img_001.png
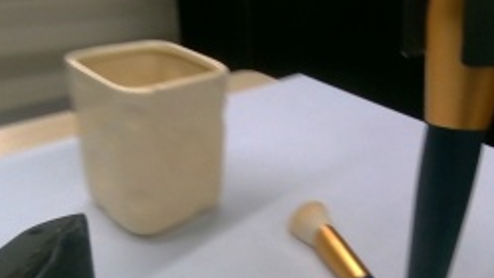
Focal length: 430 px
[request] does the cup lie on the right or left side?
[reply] left
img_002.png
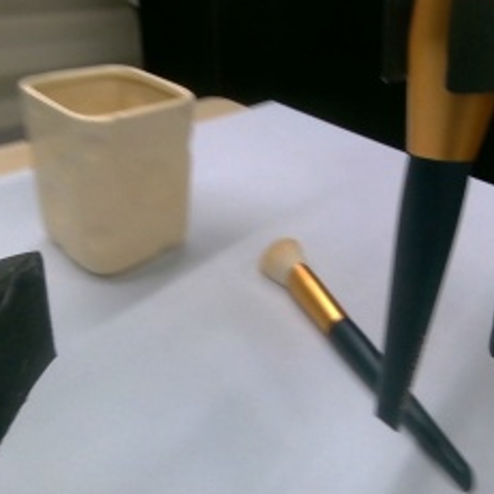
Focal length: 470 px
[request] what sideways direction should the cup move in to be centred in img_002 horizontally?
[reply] right
